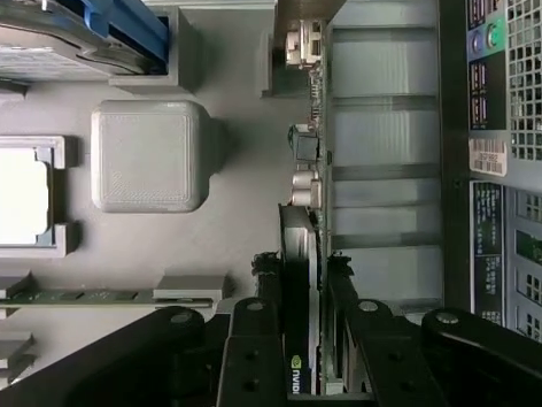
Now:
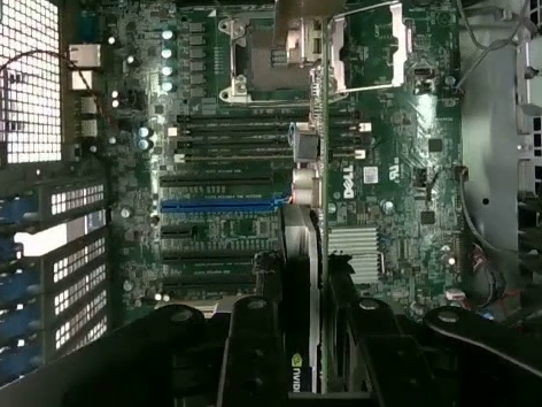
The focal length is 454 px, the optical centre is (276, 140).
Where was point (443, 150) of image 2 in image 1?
out of view
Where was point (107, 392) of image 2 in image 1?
on the gripper
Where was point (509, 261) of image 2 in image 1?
out of view
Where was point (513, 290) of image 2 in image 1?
out of view
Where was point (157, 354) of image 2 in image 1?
on the gripper
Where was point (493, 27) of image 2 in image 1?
out of view
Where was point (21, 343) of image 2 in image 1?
out of view
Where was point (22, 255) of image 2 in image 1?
out of view
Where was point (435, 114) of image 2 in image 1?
out of view
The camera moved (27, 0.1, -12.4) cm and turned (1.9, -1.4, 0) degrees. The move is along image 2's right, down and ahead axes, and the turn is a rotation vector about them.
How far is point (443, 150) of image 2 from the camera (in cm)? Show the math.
In image 1: out of view, so can't triangulate
Depth by eye: about 36.6 cm
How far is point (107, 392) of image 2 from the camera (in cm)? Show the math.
In image 1: it moves with the camera, so can't triangulate
Depth by eye: about 8.1 cm
